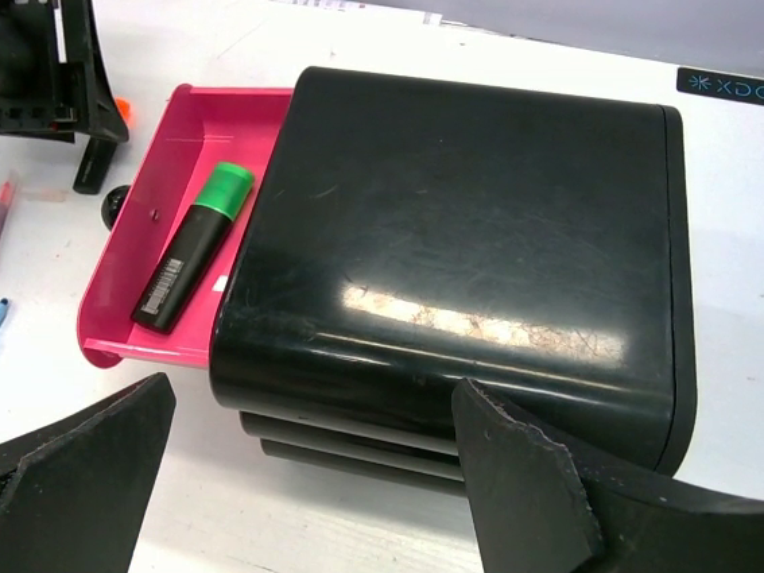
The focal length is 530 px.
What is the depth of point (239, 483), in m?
0.372
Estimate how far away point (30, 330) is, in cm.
43.1
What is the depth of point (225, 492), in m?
0.370
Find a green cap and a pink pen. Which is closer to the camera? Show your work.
Green cap: pixel (223, 194), depth ≈ 29.8 cm
Pink pen: pixel (2, 205), depth ≈ 48.2 cm
Comparison: 29.8 < 48.2
Closer: green cap
